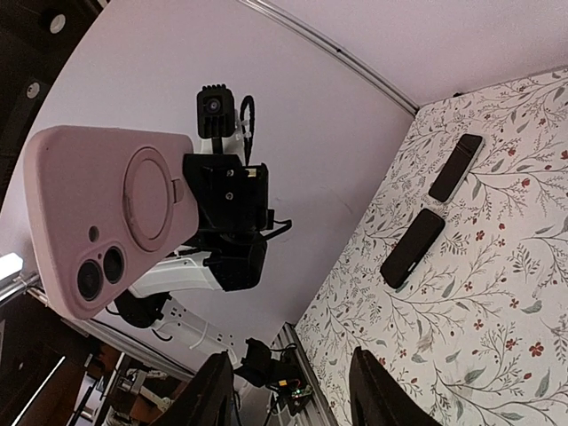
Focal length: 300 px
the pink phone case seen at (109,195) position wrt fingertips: left 7 cm / up 5 cm / forward 4 cm
